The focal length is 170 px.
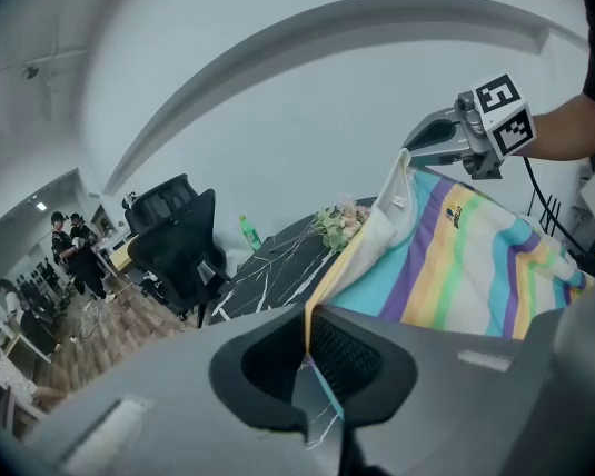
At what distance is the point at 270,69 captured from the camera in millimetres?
586

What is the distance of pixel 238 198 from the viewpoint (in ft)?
3.752

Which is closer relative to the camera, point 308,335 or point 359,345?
point 359,345

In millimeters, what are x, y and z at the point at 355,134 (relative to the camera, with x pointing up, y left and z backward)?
(488, -272, -679)

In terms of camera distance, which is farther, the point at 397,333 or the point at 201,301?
the point at 201,301

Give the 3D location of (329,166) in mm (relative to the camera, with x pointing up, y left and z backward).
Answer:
(373, -168, -817)

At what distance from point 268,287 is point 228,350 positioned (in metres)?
0.336

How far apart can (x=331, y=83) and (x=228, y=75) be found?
57.5 cm

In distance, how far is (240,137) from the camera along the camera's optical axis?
85.8 cm

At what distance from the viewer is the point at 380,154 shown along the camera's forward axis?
2.281ft

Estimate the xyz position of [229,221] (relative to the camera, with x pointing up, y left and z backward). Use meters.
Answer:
(0.127, 0.556, -1.323)

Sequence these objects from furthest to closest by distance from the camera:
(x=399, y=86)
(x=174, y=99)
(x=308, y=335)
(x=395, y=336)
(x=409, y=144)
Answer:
(x=174, y=99) → (x=399, y=86) → (x=409, y=144) → (x=308, y=335) → (x=395, y=336)

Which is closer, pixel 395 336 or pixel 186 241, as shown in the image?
pixel 395 336

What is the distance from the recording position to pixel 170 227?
2.077ft

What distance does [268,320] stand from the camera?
87 mm

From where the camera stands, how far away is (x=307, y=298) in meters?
0.328

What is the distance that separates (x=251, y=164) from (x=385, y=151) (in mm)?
749

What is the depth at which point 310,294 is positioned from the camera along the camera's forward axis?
33.5cm

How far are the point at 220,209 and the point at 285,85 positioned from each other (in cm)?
99.4

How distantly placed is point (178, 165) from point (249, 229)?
38.18 inches

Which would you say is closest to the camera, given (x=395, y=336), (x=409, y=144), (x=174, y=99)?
(x=395, y=336)

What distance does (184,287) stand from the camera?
0.878 m

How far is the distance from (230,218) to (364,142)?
1087 mm
